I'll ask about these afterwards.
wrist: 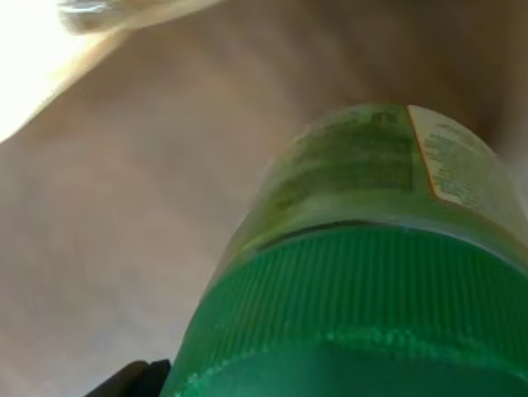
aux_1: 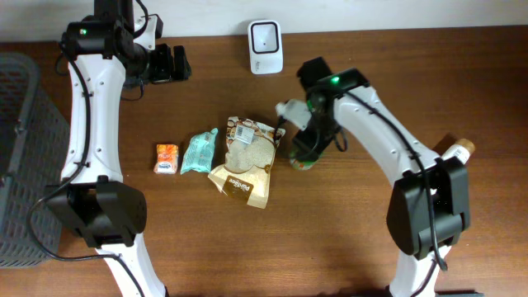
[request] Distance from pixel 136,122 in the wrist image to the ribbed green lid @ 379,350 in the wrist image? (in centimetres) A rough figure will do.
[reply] 15 centimetres
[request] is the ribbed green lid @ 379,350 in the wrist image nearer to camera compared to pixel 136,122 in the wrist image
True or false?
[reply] true
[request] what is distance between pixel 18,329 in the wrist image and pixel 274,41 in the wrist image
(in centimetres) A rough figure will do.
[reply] 15 centimetres
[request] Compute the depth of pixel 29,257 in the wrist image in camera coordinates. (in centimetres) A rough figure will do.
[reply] 23 centimetres
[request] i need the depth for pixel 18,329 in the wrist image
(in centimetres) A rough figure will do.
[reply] 24 centimetres
